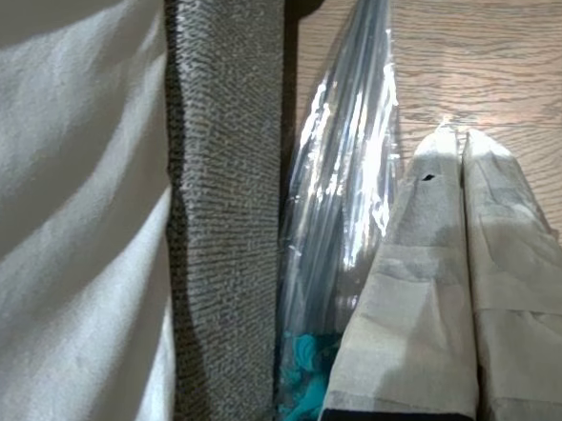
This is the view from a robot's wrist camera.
Tell me how far into the scene the point at <63, 153> sits, measured from the camera. No need to be exact. Answer: 22 centimeters.
Tell me the distance from the viewpoint to the point at <205, 26>. No need to be exact. Answer: 33 centimeters.
Does the camera see the point at <52, 190> from a shorter distance than the point at <288, 228>? (Y/N) Answer: Y.
Compute the depth of the point at <364, 202> in camera coordinates. No need to be exact. Answer: 58 centimeters.
What depth would a depth sensor at the camera report for the point at <36, 247>? No need to be exact. Answer: 21 centimeters.
How far off is the point at <25, 291> from whoever took this picture? No need to be exact. Answer: 20 centimeters.
